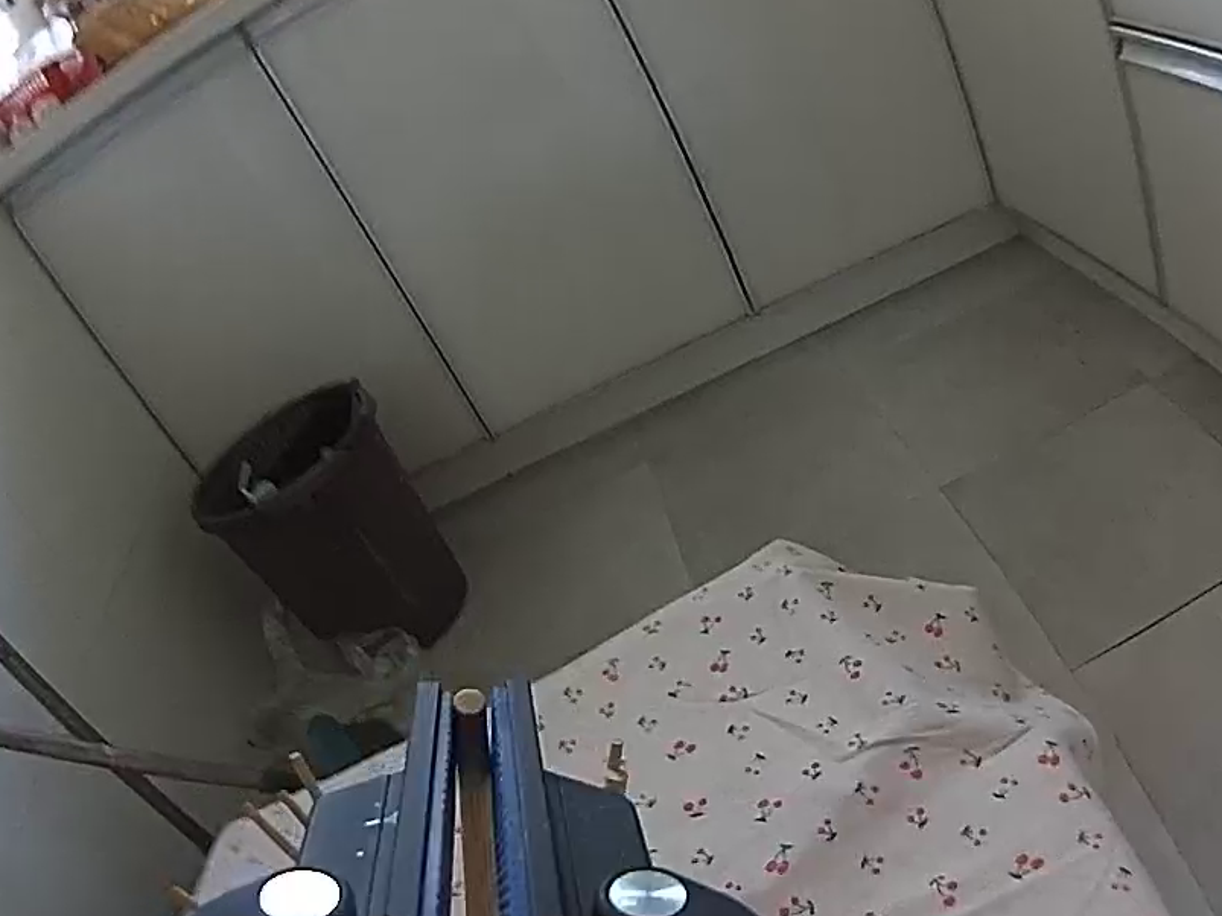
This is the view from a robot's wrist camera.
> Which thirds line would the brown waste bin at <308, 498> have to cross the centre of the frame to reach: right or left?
right
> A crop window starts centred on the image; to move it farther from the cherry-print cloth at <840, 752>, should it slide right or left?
left
